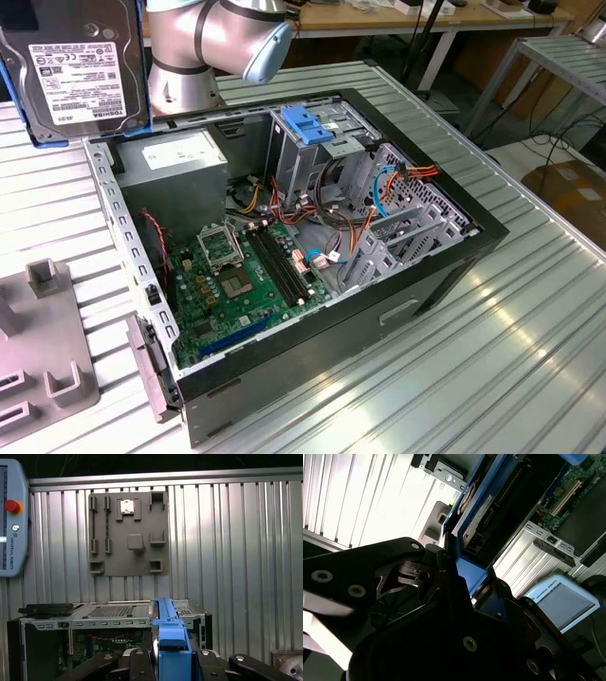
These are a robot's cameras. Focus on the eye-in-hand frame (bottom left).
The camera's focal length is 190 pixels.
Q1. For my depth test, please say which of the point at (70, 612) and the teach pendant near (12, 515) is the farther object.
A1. The teach pendant near (12, 515)

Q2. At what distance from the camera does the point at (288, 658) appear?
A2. 488 millimeters

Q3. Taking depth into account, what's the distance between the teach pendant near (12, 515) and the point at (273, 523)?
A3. 674 millimeters

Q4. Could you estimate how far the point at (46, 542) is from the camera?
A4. 499 millimeters

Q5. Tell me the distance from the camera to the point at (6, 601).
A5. 502 millimeters

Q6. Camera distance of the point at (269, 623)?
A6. 497 millimeters

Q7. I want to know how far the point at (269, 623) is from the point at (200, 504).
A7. 369 millimeters

